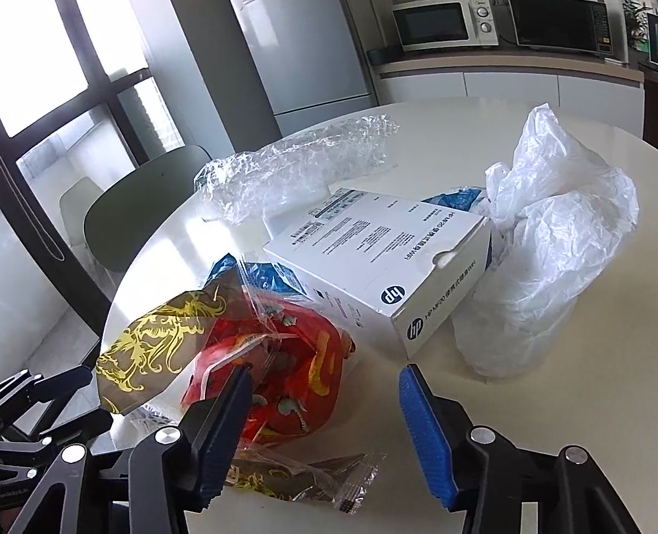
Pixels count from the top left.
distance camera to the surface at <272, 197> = 230 mm
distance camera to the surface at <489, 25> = 1028 mm
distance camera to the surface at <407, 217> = 178 mm
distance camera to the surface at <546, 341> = 136 mm
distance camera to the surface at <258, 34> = 1303 mm
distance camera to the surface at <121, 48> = 1336 mm
